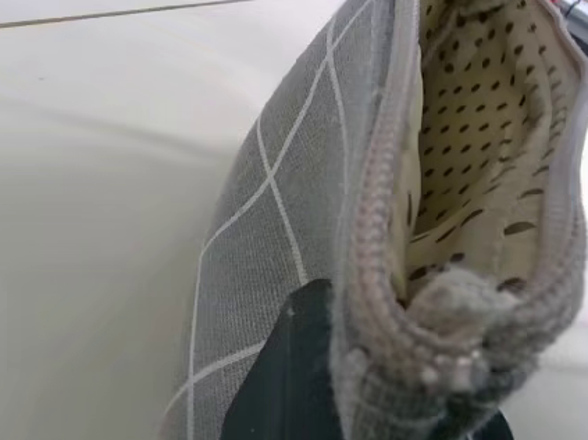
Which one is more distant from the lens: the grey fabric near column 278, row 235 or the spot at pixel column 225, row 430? The grey fabric near column 278, row 235 is the more distant one.
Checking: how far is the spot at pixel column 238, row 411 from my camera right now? I'd estimate 2.5 inches.
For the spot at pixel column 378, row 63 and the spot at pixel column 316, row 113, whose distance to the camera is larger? The more distant is the spot at pixel column 316, row 113.
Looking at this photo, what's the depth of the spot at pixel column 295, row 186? 4.6 inches from the camera.
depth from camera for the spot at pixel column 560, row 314 2.3 inches from the camera.
